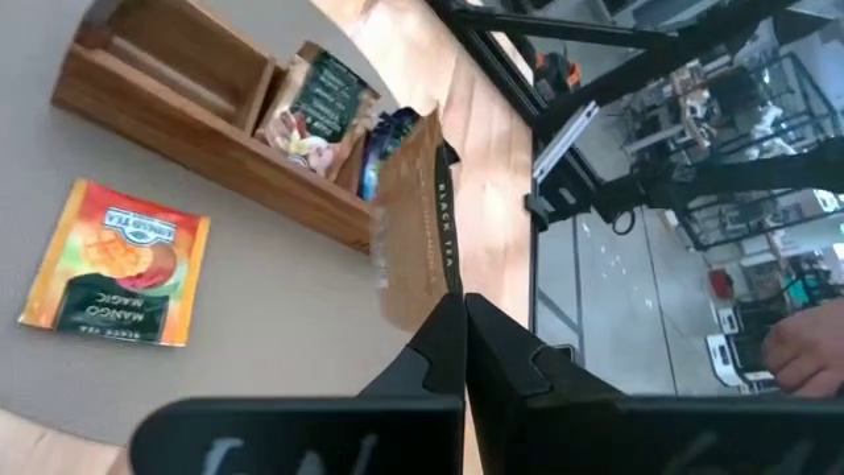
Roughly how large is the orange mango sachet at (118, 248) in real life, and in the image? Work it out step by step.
Actual size ≈ 7.4 cm
Endpoints: (102, 337), (128, 195)
Size in the image = √((128 − 102)² + (337 − 195)²) = 144 px
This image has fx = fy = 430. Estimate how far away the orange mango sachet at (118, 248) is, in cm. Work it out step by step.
Distance = focal length × actual size ÷ size in the image = 430 × 7.4 ÷ 144 = 22.1 cm
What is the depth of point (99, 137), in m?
0.229
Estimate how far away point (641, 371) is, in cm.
314.3
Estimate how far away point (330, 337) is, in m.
0.296
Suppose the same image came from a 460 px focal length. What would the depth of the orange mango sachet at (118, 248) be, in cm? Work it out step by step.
Distance = focal length × actual size ÷ size in the image = 460 × 7.4 ÷ 144 = 23.6 cm
